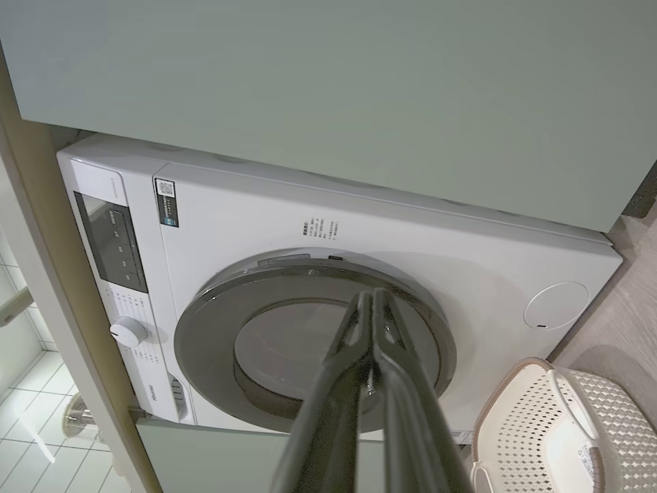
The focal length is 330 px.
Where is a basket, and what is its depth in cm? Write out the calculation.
Location: (567, 440)
Edge pixels: (475, 425), (649, 425)
Size in pixels = 649 - 475 = 174 px
Physical size: about 28.8 cm
Depth = focal length * physical size / size in pixels = 330 * 28.8 / 174 = 54.6 cm
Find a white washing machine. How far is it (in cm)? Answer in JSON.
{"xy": [238, 245], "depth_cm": 46.6}
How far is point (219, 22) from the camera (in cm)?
32.9
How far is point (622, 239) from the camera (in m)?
0.56
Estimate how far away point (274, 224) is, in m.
0.45
